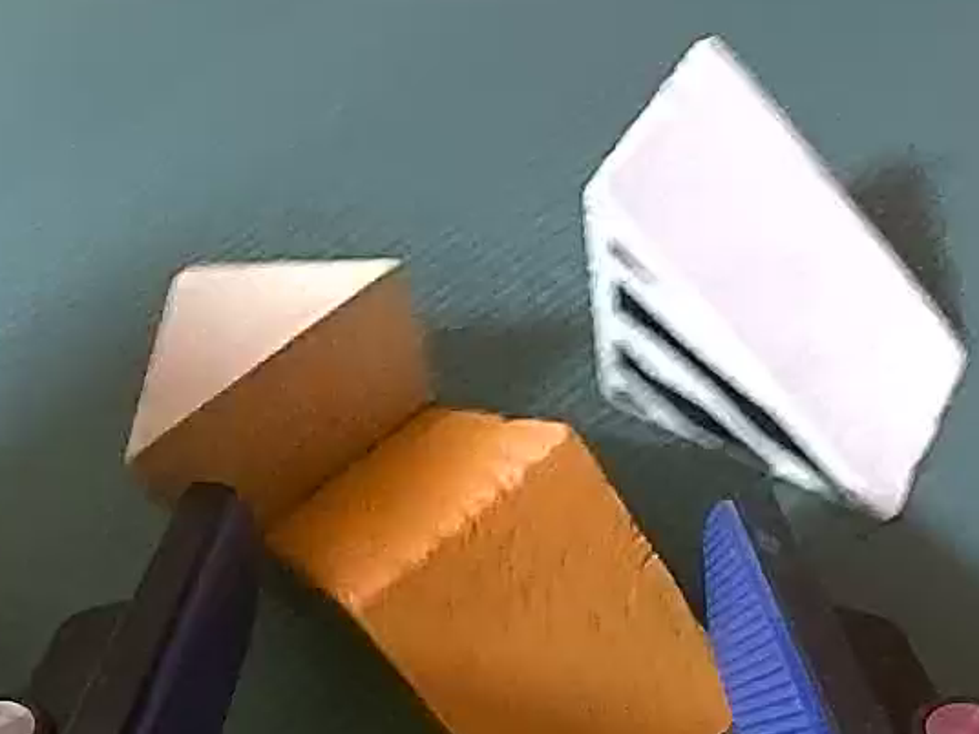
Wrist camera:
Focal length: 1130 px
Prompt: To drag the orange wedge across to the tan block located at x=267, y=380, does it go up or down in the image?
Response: up

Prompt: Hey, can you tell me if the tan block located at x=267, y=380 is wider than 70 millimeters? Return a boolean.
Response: false

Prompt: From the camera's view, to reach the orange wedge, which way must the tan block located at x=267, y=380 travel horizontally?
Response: right

